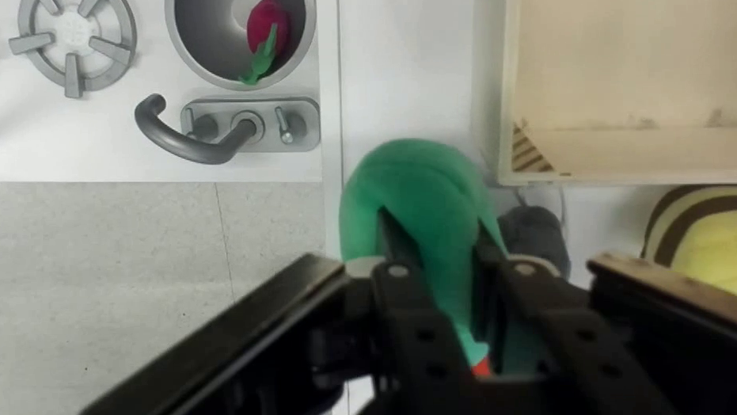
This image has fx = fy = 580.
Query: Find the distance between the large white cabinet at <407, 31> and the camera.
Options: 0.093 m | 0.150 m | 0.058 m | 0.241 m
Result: 0.241 m
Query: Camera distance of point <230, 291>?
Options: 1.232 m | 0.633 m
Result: 1.232 m
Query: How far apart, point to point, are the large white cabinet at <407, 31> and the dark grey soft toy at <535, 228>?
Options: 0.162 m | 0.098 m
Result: 0.098 m
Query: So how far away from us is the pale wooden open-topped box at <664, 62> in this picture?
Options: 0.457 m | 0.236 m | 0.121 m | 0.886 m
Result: 0.236 m
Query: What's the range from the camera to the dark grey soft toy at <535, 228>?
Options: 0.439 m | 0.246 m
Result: 0.246 m
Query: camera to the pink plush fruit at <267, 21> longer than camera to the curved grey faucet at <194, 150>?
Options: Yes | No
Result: Yes
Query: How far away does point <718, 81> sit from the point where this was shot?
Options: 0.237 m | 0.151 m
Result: 0.237 m
